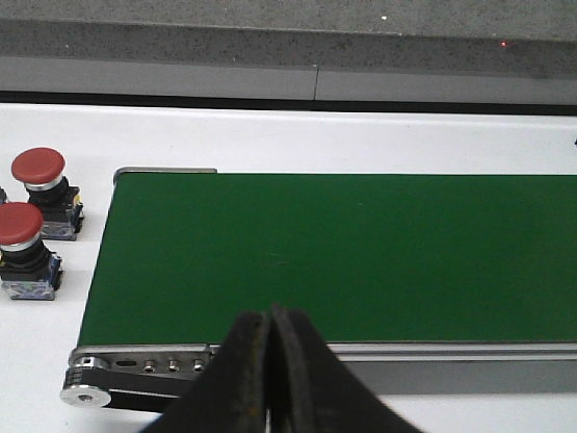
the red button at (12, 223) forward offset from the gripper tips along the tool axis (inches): 9.2
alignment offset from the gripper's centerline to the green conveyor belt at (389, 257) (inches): right by 3.5, then down by 2.8
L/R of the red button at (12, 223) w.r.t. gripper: left
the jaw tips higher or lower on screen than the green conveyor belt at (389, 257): lower
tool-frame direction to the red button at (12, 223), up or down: down
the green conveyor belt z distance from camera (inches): 14.0
